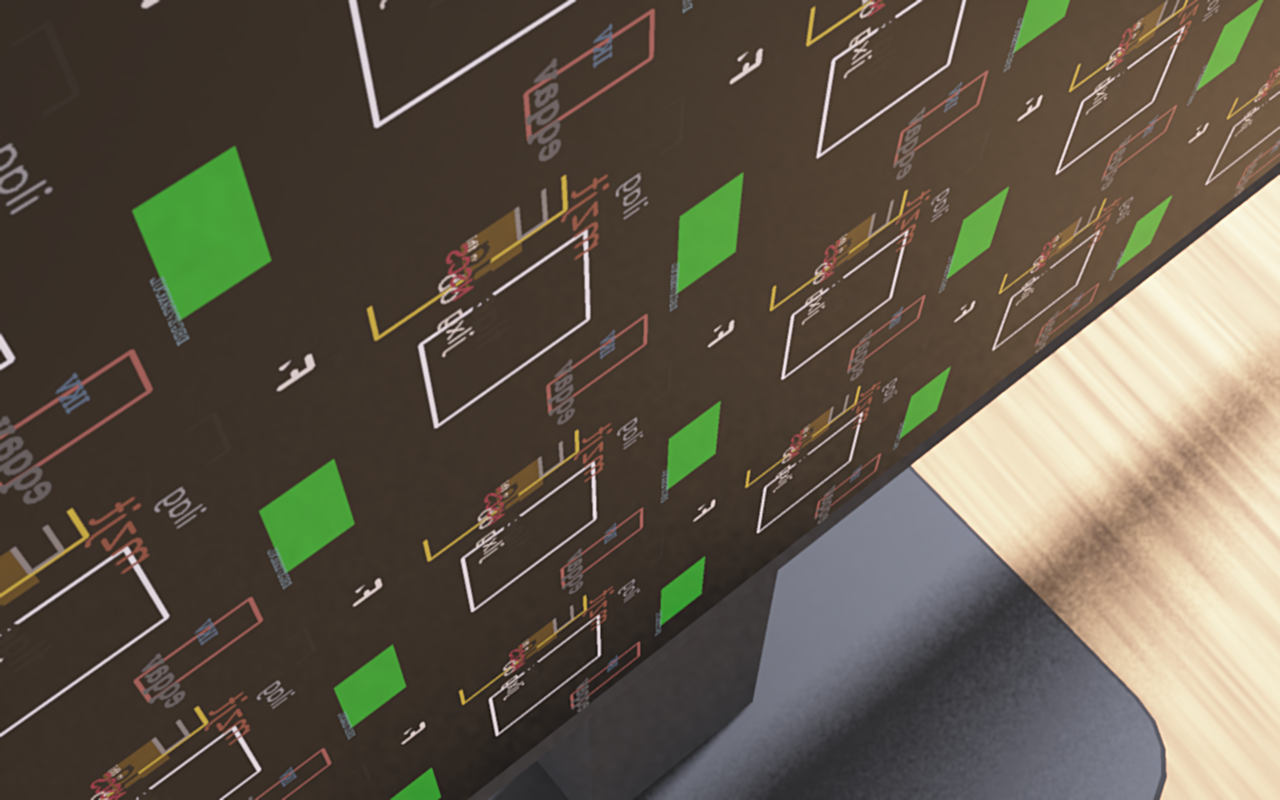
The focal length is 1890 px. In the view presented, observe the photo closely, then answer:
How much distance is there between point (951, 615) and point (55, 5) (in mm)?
418

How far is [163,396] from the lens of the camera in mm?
182

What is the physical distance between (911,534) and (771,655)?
0.054m

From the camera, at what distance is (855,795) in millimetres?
500

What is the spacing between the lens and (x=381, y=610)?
0.258 metres

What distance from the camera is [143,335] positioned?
0.172 metres

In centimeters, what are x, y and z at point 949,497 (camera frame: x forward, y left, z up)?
(55.1, -9.0, -2.8)

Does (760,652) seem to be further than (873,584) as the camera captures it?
No

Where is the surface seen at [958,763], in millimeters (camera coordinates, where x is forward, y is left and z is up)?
(504, -85, -97)

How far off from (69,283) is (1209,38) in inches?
8.80

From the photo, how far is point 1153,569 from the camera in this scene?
541 millimetres

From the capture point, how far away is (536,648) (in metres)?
0.316

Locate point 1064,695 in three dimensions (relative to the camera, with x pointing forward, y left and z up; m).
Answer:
(0.513, -0.115, -0.080)

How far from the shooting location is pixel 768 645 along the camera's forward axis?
20.43 inches

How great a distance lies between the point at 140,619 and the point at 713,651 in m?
0.244

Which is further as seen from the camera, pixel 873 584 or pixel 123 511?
pixel 873 584

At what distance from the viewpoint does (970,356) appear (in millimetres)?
366

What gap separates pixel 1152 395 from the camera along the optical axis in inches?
22.30

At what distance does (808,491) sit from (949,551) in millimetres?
184

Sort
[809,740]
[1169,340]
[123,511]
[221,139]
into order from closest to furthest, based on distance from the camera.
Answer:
[221,139]
[123,511]
[809,740]
[1169,340]

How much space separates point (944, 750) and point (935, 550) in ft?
0.189

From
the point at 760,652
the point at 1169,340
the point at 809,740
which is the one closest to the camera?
the point at 760,652
